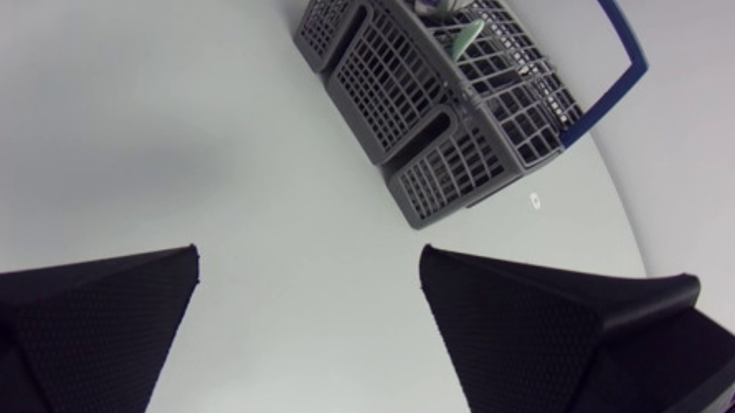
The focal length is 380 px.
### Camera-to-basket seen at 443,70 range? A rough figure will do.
Approximately 22cm.

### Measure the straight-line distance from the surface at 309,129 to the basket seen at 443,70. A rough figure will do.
Approximately 12cm.

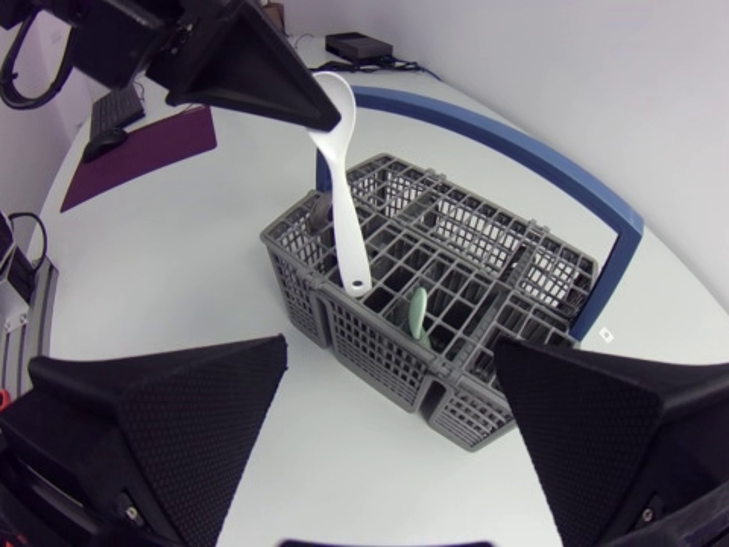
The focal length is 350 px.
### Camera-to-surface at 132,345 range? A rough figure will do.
Approximately 31cm.

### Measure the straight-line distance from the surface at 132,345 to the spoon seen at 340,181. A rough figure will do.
Approximately 30cm.

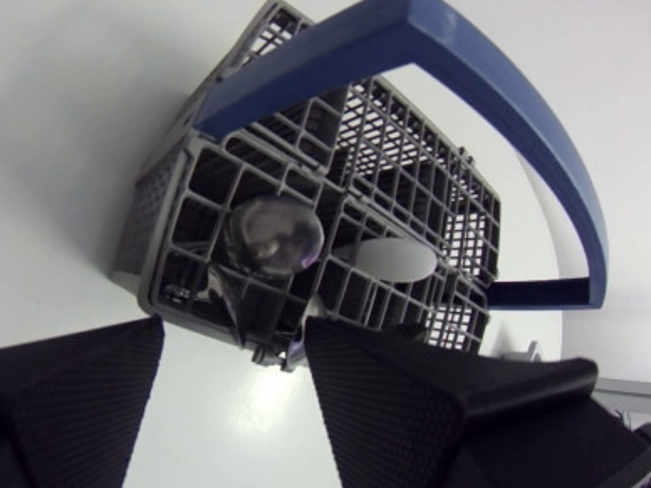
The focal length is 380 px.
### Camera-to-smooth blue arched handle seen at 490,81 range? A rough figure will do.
Approximately 7cm.

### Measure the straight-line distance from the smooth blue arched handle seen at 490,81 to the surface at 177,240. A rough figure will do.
Approximately 11cm.

